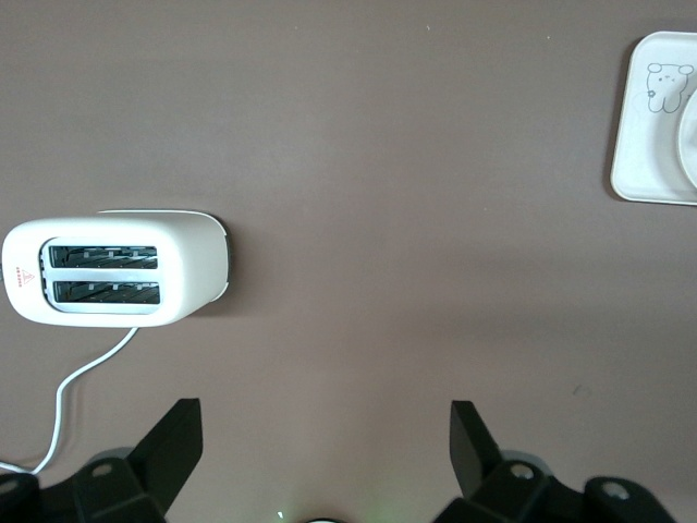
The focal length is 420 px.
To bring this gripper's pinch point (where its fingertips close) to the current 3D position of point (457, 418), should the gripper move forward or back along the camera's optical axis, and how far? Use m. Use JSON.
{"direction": "back", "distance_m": 0.022}

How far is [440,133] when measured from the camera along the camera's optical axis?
1.946ft

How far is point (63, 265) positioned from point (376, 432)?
1.621 feet

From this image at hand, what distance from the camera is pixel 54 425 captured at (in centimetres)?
67.8

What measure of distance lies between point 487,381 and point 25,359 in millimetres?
734

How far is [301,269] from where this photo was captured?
0.632 m

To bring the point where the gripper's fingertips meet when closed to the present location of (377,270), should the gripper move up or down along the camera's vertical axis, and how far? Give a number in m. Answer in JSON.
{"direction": "up", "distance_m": 0.056}

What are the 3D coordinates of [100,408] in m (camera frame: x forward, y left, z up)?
(0.681, 0.409, -0.231)

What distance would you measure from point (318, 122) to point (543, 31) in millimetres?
330

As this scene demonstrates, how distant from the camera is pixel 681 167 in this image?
586mm

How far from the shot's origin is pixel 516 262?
618 mm

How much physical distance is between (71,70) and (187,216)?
0.273m

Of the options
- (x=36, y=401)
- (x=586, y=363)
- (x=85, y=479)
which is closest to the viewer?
(x=85, y=479)

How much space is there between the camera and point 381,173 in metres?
0.605

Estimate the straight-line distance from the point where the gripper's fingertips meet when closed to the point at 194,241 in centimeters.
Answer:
40.7

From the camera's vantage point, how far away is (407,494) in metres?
0.685

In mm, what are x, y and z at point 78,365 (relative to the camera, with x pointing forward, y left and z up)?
(670, 437, -159)

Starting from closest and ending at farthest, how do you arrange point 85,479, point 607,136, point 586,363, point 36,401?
point 85,479
point 607,136
point 586,363
point 36,401

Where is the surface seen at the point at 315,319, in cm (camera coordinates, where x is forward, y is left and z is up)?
(64.4, 5.6, -8.1)

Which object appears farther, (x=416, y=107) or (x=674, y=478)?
(x=674, y=478)

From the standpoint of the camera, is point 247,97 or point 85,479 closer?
point 85,479

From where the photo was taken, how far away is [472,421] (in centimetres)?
13.2

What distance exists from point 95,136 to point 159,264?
10.83 inches

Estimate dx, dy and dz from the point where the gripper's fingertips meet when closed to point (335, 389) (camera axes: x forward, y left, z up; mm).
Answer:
(496, 15, -131)

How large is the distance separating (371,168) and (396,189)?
46 mm

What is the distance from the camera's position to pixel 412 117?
591mm
